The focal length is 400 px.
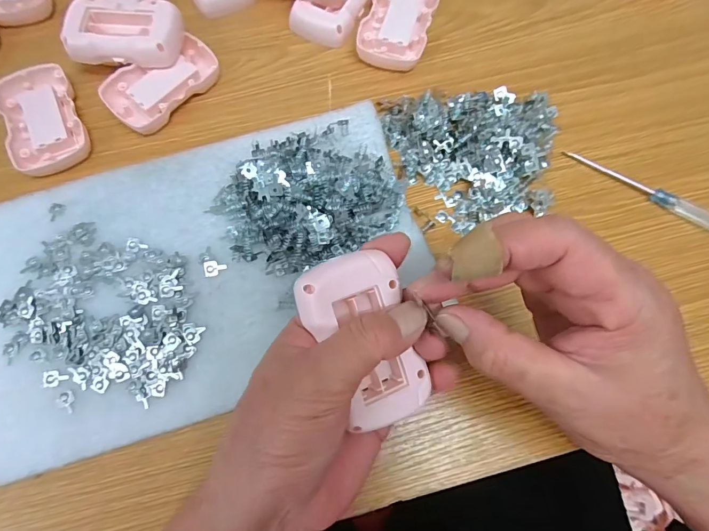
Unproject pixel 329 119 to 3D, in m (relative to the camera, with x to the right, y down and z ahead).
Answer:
(-0.021, -0.112, 0.305)

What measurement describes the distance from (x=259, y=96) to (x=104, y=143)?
0.419ft

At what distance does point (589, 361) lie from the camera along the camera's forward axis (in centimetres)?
16.9

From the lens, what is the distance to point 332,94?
12.77 inches

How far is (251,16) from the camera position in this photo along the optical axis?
0.34 m

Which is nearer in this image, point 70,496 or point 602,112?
point 70,496

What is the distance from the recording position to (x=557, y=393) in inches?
6.76

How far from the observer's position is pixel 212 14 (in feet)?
1.10

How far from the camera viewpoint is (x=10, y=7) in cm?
31.4

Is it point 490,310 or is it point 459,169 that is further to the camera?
point 459,169

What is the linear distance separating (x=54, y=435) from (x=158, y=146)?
209 mm

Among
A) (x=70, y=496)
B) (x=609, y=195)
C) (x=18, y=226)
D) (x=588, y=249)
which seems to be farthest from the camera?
(x=609, y=195)

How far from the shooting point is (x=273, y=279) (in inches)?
10.42

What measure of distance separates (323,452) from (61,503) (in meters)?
0.19

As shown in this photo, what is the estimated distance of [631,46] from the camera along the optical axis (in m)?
0.37

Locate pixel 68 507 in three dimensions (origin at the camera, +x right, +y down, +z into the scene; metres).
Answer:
(-0.173, 0.146, 0.225)

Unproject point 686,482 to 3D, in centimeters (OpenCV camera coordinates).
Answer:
(13.8, 9.1, 18.4)

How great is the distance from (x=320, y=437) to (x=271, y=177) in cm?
17.2

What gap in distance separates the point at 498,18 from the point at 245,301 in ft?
1.09

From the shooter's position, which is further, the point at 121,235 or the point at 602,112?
the point at 602,112

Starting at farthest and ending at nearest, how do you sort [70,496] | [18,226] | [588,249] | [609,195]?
[609,195]
[18,226]
[70,496]
[588,249]

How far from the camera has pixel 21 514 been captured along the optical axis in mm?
220

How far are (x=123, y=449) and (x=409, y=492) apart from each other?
0.18 m
